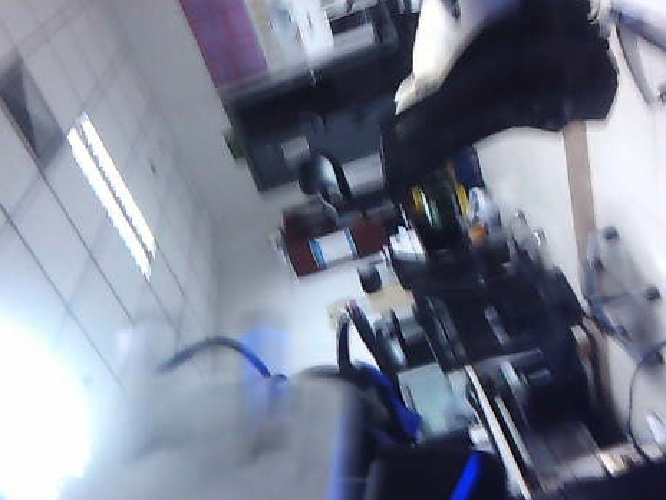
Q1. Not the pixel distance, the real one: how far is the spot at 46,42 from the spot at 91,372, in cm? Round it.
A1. Approximately 235 cm

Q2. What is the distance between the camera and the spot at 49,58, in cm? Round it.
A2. Approximately 453 cm

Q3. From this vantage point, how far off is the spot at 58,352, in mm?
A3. Approximately 3573 mm

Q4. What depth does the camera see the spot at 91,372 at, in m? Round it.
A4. Approximately 3.82 m

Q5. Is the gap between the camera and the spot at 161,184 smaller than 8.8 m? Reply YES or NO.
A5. YES

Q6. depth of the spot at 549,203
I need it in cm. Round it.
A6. Approximately 382 cm

